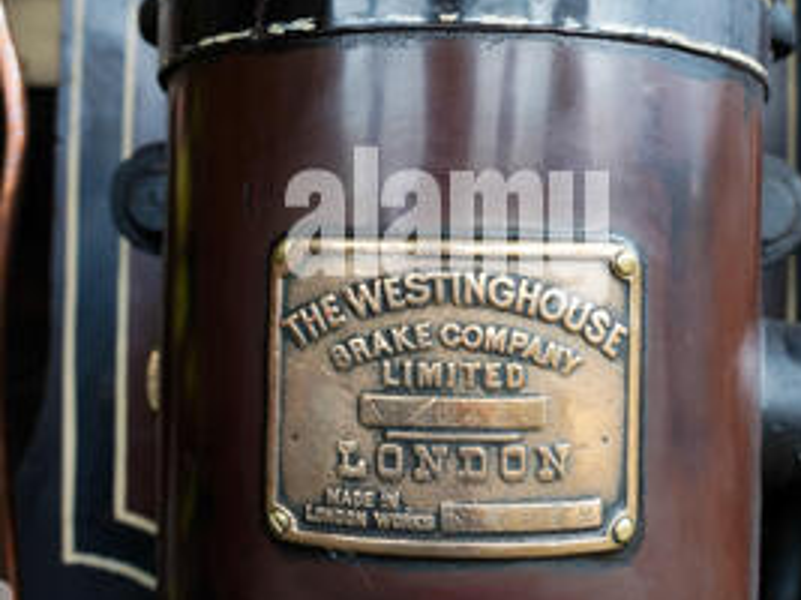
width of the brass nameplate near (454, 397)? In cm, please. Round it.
I'd put it at 15cm.
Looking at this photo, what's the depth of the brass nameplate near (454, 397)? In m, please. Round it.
Depth: 0.43m.
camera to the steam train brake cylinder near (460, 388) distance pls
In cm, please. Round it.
43cm or so.
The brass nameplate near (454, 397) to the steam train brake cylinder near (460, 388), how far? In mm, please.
approx 4mm
